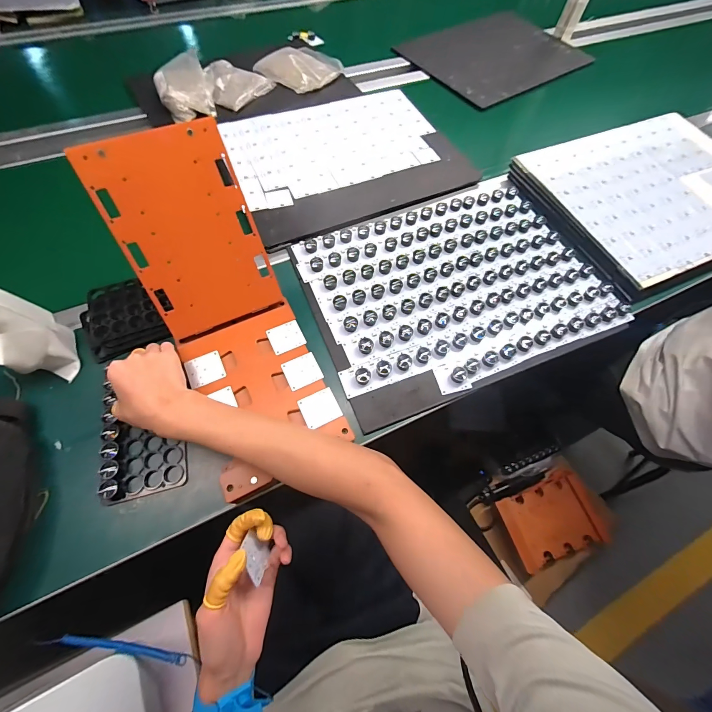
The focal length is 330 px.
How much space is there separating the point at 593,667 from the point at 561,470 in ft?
2.794

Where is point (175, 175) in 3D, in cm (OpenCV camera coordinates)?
(-21.7, -21.7, 39.1)

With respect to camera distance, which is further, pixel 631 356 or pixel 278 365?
pixel 631 356

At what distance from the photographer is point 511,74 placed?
91.4 cm

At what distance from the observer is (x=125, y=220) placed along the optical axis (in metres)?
0.388

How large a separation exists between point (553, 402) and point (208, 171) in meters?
0.999

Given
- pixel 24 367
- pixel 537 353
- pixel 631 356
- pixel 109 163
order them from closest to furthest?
pixel 109 163
pixel 24 367
pixel 537 353
pixel 631 356

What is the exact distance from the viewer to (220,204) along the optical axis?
1.380 feet

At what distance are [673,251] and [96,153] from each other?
2.915 feet

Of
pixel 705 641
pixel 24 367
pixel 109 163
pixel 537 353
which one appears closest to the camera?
pixel 109 163

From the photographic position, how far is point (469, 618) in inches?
9.71

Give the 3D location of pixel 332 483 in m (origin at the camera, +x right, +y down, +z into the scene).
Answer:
(-0.023, 0.123, 0.315)

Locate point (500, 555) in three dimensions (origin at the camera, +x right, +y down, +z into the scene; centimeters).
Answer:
(38.9, 53.6, 87.8)

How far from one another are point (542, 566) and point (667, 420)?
469 mm

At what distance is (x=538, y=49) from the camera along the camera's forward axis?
98.6 cm

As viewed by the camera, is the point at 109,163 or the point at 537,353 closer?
the point at 109,163

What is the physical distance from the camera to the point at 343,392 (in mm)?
479

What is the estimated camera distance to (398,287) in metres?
0.559

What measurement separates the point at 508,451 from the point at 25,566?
103.3cm

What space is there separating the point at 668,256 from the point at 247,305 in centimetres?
73.2

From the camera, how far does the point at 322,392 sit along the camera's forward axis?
0.447 meters

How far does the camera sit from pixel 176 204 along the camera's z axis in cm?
40.2

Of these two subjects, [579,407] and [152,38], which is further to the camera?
[152,38]
